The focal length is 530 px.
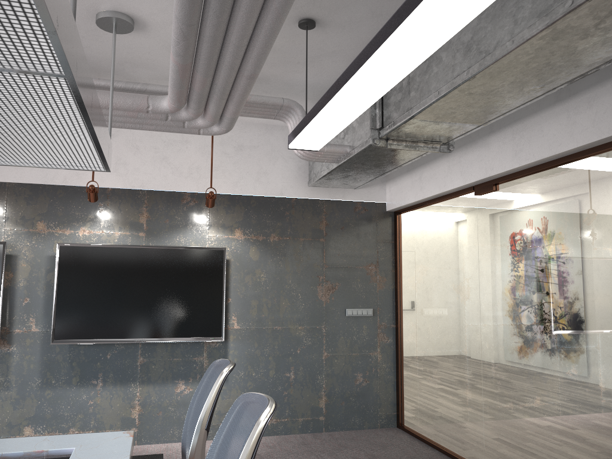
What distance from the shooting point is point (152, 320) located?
17.2 feet

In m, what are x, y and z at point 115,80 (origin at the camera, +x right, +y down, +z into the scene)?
(-1.52, -1.18, 4.23)

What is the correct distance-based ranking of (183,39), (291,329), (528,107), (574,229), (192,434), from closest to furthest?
(192,434) < (183,39) < (574,229) < (528,107) < (291,329)

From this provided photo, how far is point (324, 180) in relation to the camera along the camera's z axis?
5625mm

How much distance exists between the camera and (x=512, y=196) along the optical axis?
164 inches

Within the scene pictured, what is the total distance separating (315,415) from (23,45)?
15.9ft

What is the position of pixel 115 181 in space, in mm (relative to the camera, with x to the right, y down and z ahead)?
(-1943, -490, 5394)

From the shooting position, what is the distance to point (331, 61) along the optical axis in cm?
427

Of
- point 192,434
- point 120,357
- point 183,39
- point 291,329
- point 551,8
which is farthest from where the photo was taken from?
point 291,329

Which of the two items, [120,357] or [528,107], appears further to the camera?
[120,357]

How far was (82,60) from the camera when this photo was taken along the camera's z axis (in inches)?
83.1

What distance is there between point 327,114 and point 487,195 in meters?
2.23

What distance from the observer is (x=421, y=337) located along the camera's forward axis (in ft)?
18.1

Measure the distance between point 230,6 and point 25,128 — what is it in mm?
1188

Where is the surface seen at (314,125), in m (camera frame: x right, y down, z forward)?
(0.05, -0.59, 2.99)

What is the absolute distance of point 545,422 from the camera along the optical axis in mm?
3737

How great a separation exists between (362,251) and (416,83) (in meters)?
2.82

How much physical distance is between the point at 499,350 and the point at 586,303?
1.01 m

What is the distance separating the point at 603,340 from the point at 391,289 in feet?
9.65

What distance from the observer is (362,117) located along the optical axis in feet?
14.5

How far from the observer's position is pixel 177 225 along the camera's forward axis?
5517 millimetres

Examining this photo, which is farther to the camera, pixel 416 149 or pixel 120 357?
pixel 120 357

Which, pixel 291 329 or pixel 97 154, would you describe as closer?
pixel 97 154
